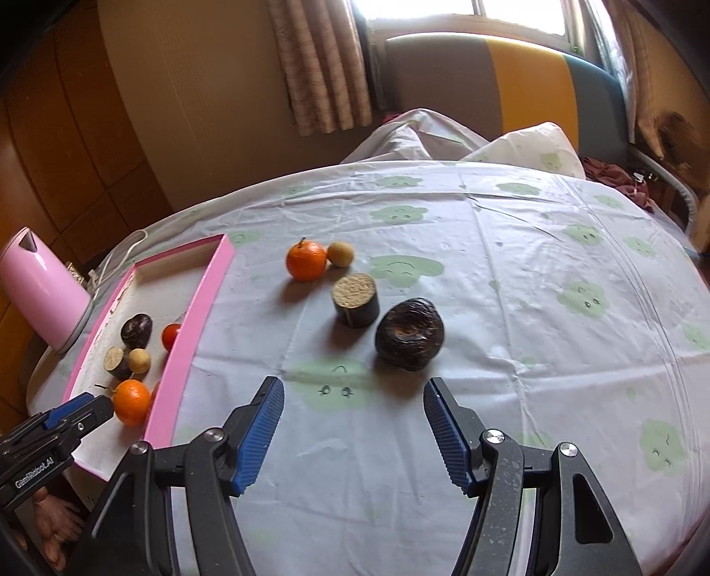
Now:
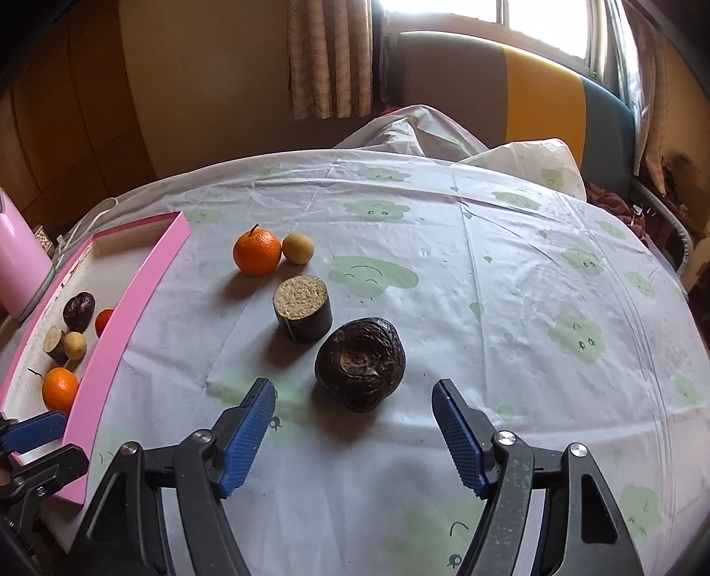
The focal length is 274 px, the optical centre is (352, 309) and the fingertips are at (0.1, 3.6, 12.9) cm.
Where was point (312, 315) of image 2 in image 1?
[367, 303]
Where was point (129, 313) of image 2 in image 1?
[194, 325]
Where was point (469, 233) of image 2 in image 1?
[480, 224]
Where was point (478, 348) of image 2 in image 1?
[499, 315]
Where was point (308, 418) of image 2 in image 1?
[373, 384]
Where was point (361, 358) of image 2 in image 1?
[411, 329]
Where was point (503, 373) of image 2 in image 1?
[522, 332]
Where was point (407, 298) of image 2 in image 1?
[437, 283]
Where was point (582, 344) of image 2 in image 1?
[588, 303]
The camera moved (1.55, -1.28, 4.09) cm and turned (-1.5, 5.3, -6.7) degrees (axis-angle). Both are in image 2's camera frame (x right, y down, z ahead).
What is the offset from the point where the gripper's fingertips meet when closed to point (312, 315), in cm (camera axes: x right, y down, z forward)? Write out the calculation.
Same point in image 1: (367, 303)
Lens distortion: small
Corrected for the turn = (367, 303) rotated by (1.5, -5.3, 6.7) degrees = (343, 296)
Parallax in x = 343 - 312 = 31 px
Pixels from centre = 343 - 352 = -9 px
Depth = (focal length * move right - pixels from centre * move ahead) / parallax = (274 * 1.55 - (-9) * 4.09) / 31 = (424.7 - (-36.81)) / 31 = 461.51 / 31 = 14.9 cm
Right of the camera = (x - centre x) * depth / focal length = (312 - 352) * 14.9 / 274 = -2.2 cm
Down from the camera = (y - centre y) * depth / focal length = (315 - 309) * 14.9 / 274 = 0.3 cm
Offset = (right, down, depth) - fingertips = (-2.2, 0.3, 14.9) - (0.1, 3.6, 12.9) = (-2.3, -3.3, 2.0) cm
Would the fingertips close on that exact spot? no
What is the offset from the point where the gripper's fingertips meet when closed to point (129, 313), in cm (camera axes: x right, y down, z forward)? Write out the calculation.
Same point in image 1: (194, 325)
Lens distortion: too large to triangulate
Estimated depth ~ 16.7 cm
Right of the camera ~ -18.2 cm
Down from the camera ~ 0.3 cm
Offset = (right, down, depth) - fingertips = (-18.2, 0.3, 16.7) - (0.1, 3.6, 12.9) = (-18.3, -3.3, 3.8) cm
Would the fingertips close on that exact spot? no
